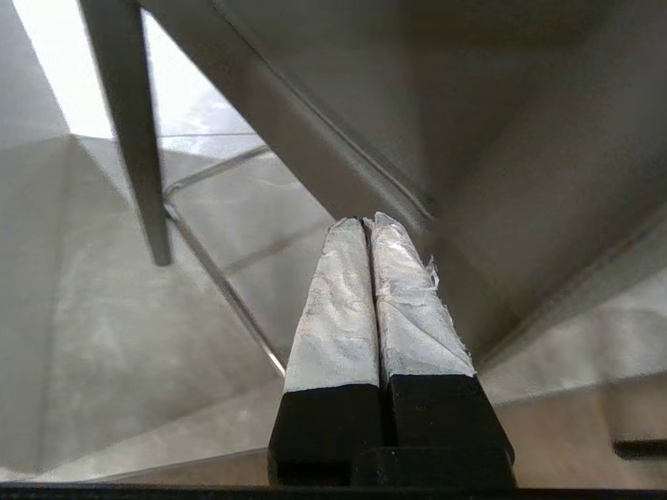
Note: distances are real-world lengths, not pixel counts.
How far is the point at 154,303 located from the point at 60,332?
0.132 meters

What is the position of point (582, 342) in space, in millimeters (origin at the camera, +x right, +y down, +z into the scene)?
(440, 165, 805)

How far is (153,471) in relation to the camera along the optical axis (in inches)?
22.43

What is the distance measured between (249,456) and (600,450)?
1.812 feet

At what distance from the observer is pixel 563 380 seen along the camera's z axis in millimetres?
761

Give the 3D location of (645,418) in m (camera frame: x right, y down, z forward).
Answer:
(0.527, 0.285, 0.765)

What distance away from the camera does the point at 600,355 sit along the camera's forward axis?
2.627ft

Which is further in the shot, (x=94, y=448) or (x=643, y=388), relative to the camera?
(x=643, y=388)

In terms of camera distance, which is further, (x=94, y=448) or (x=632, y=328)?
(x=632, y=328)

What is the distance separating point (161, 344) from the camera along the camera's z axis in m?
0.652

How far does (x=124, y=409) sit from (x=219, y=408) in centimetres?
12.6

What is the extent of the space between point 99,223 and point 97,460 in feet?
1.191

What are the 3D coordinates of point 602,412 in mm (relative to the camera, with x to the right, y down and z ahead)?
(447, 271, 753)

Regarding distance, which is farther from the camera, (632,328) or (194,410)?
(632,328)

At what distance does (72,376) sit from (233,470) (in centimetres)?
25.4

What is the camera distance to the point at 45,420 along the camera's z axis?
1.880 feet

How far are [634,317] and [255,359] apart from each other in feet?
2.338

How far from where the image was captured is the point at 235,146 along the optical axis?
2.840 feet

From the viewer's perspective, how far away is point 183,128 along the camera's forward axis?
33.76 inches

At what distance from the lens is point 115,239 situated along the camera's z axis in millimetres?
724

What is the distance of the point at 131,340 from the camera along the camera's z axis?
2.121 feet
